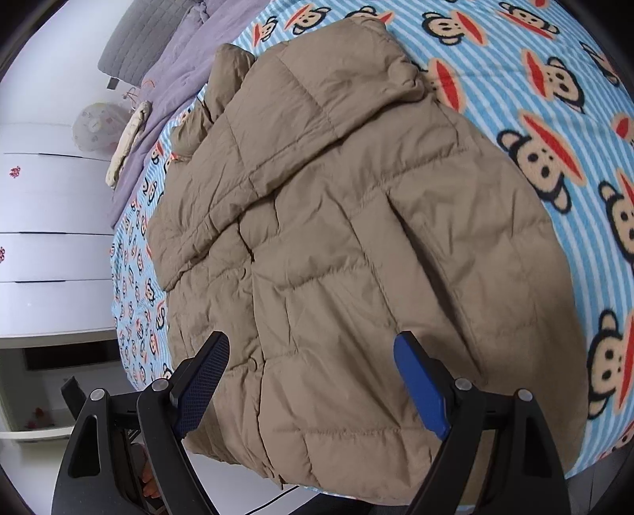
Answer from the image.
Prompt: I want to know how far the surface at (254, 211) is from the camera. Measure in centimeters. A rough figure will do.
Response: 26 cm.

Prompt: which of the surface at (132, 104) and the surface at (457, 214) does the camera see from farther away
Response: The surface at (132, 104).

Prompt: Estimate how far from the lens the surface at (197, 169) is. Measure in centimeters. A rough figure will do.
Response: 28 cm.

